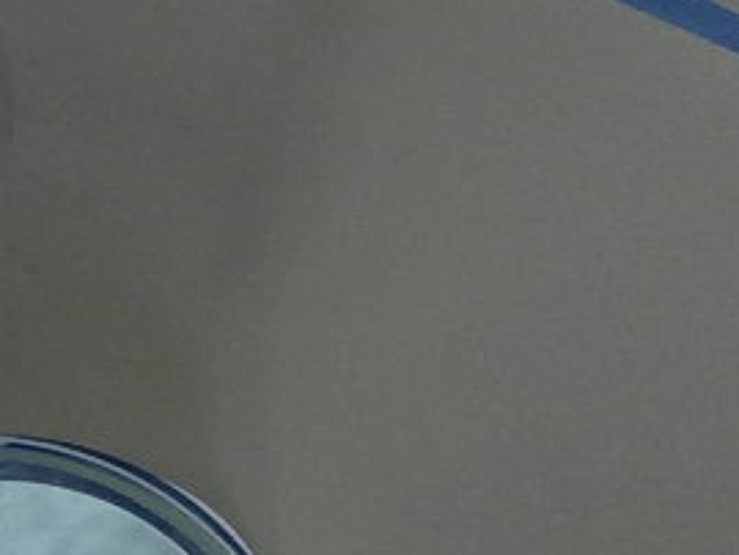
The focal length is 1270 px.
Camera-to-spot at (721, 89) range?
Approximately 33.4 cm
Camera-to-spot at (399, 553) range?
Approximately 31.6 cm
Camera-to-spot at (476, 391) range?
Approximately 32.2 cm
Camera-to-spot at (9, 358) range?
Approximately 31.6 cm
